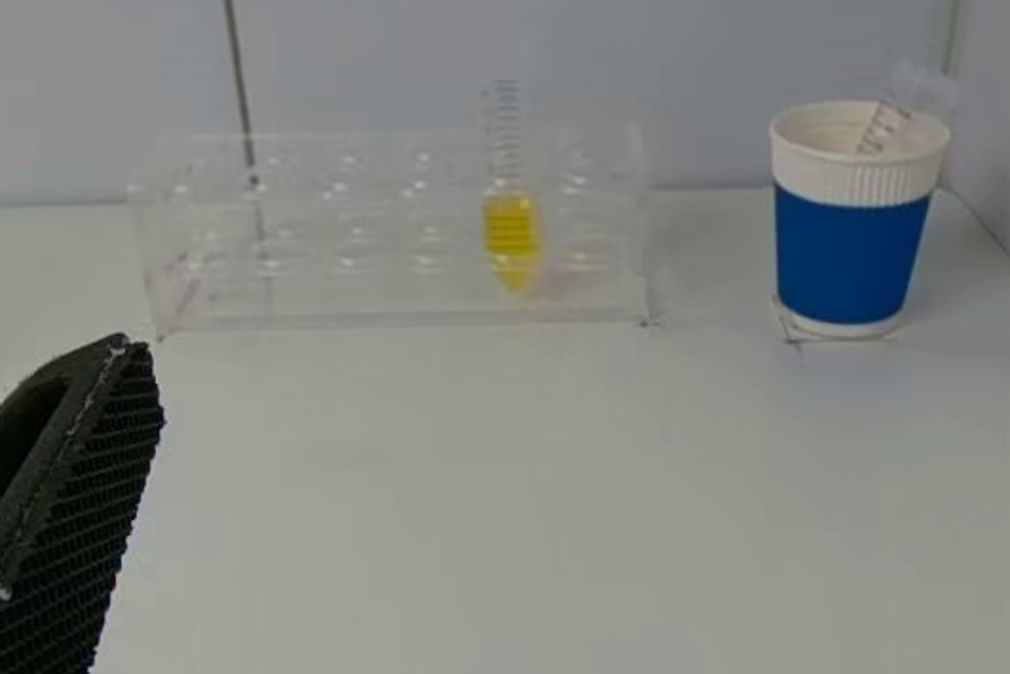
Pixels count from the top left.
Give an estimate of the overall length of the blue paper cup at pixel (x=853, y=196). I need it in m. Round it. 0.11 metres or so.
